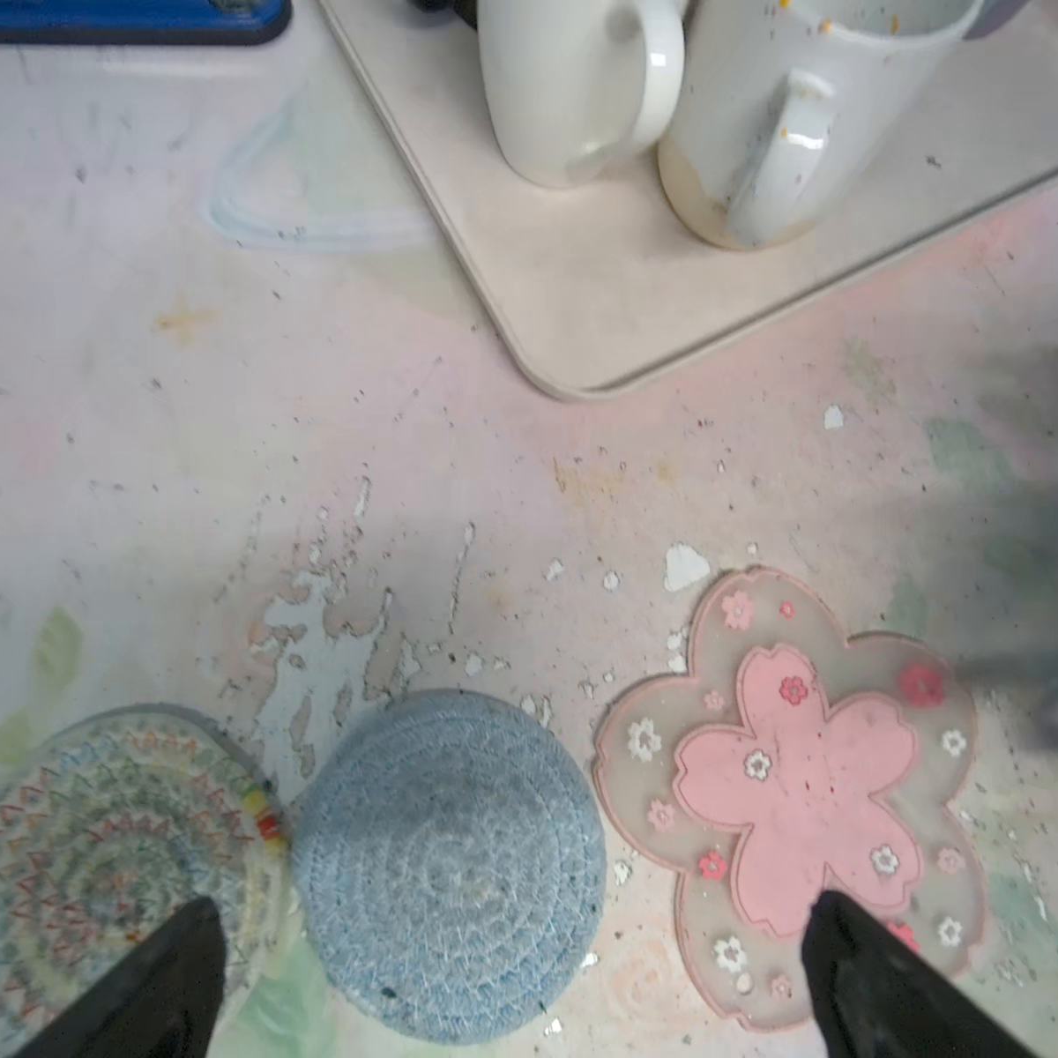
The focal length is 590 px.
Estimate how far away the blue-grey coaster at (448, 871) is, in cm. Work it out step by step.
Real size: about 10.6 cm
Edge pixels: (301, 904), (603, 829)
Size in pixels = sqrt((603 - 301)^2 + (904 - 829)^2) = 311 px
Depth = focal length * real size / size in pixels = 590 * 10.6 / 311 = 20.1 cm
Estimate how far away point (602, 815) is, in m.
0.220
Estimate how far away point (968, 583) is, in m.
0.256
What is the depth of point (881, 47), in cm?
19.0
